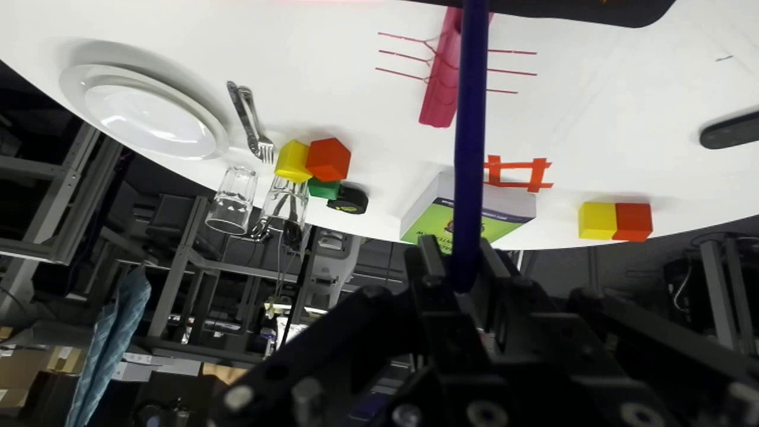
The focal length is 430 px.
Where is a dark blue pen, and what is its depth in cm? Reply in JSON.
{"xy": [470, 136], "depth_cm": 14.9}
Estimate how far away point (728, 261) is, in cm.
248.5
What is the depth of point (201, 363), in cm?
285.5
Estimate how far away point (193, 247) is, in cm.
320.5
